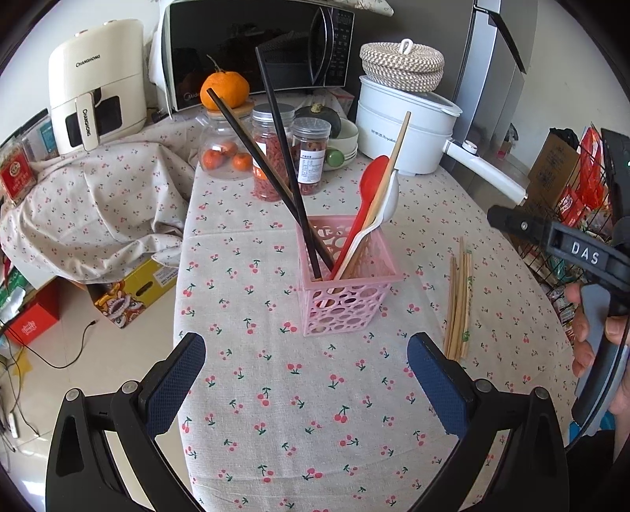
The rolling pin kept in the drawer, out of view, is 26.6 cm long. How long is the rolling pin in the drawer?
The rolling pin is 26.6 cm long.
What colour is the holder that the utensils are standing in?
Pink
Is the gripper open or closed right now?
The gripper is open, with its two jaws spread apart.
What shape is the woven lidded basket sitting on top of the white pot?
Round
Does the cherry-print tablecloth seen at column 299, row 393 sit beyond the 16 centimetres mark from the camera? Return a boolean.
True
